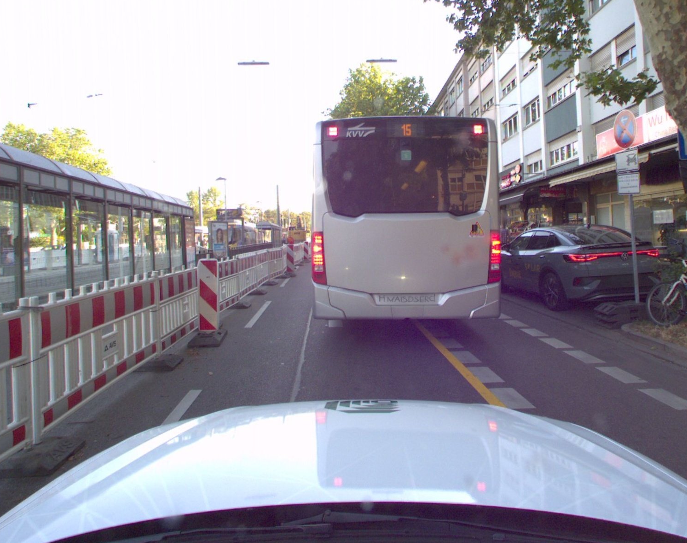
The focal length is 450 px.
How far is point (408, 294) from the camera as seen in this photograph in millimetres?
5868

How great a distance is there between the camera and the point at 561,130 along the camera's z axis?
1992 cm

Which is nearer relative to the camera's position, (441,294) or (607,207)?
(441,294)

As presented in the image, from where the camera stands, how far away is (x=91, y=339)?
13.2 ft

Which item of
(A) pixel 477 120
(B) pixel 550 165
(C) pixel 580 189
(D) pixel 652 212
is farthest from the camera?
(B) pixel 550 165

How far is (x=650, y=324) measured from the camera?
250 inches

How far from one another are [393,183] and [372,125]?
805 mm

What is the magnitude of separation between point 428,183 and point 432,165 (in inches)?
9.9

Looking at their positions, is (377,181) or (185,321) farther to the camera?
(185,321)

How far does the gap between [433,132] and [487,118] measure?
0.75 m

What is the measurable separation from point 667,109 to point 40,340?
7.13 metres

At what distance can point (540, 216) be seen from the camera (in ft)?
76.3

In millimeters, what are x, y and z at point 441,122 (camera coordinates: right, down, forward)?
(1286, -1928, 5666)

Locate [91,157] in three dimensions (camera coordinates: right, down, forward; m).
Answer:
(-33.41, -15.10, 59.22)

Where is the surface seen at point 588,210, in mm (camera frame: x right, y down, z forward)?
(10350, -2554, 18317)

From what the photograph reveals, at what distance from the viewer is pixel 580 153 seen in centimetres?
1821

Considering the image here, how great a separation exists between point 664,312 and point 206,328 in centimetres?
673

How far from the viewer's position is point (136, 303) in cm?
486

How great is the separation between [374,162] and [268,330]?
10.1 ft

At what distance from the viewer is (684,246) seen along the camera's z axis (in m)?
5.28

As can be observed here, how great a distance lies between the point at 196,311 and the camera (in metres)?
6.64

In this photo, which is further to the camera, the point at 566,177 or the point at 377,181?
the point at 566,177

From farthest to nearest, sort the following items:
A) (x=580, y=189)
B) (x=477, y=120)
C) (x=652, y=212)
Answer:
(x=580, y=189)
(x=652, y=212)
(x=477, y=120)
